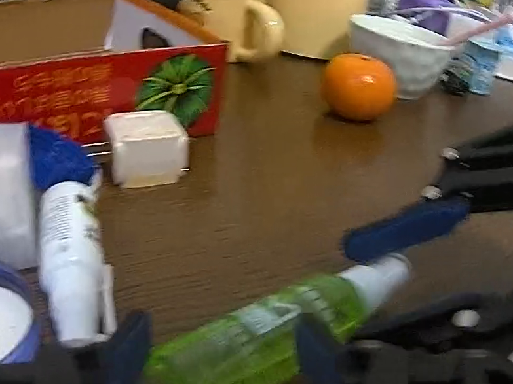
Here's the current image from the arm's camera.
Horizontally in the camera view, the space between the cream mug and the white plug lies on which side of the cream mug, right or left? Left.
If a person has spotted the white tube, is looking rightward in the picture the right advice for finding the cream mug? Yes.
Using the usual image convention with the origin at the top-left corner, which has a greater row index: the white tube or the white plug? The white tube.
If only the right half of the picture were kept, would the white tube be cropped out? Yes.
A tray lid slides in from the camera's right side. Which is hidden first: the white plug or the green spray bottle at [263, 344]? The green spray bottle.
